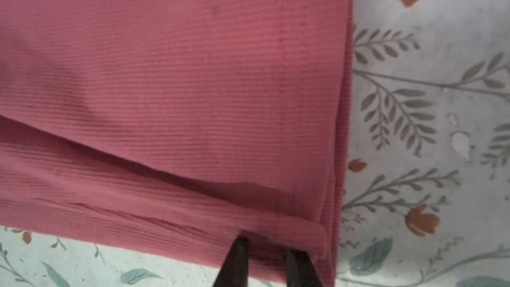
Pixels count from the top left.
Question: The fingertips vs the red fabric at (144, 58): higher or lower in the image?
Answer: lower

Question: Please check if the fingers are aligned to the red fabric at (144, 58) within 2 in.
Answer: no

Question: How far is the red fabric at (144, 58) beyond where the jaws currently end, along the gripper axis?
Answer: 20 mm

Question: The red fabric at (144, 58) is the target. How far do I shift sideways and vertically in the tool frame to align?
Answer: left by 42 mm and up by 69 mm

